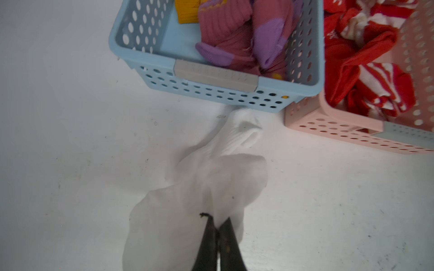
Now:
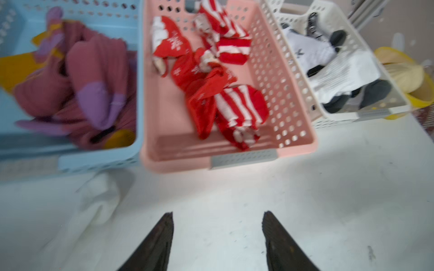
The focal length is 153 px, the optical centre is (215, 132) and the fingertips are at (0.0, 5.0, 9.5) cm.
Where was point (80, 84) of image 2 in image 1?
[264, 18]
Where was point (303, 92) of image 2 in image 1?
out of view
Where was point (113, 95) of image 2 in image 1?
[280, 37]
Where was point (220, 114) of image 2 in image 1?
[364, 87]
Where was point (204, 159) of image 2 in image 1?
[377, 121]
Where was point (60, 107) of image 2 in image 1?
[224, 39]
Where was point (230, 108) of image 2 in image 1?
[379, 83]
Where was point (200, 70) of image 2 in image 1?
[338, 35]
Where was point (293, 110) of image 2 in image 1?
out of view
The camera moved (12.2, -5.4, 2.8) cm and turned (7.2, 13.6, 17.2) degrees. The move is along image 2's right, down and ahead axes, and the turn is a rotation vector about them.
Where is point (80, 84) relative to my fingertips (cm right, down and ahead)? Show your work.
Same point in image 1: (264, 18)
Lens distortion: small
With the camera's turn undone = (264, 18) rotated by (-7.2, -13.6, -17.2) degrees = (195, 44)
Parallax in x = 195 − 80 = 115 px
Pixels from centre = 195 − 215 = -20 px
Depth = (focal length × move right − pixels from centre × move ahead) ÷ parallax = (153 × 12.2 − (-20) × 2.8) ÷ 115 = (1866.6 − (-56)) ÷ 115 = 1922.6 ÷ 115 = 16.7 cm
Right of the camera ≈ -14.9 cm
Down from the camera ≈ -5.0 cm
Offset = (right, down, depth) − fingertips = (-14.9, -5.0, 16.7) − (0.0, 5.0, 9.5) = (-14.9, -10.0, 7.2) cm
Between the fingers? no
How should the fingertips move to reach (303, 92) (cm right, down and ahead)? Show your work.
Same point in image 1: out of view, so can't triangulate
Estimated depth ≈ 24.5 cm
Right of the camera ≈ 14.0 cm
Down from the camera ≈ -6.1 cm
Offset = (right, down, depth) − fingertips = (14.0, -6.1, 24.5) − (0.0, 5.0, 9.5) = (14.0, -11.1, 15.0) cm
Between the fingers? no
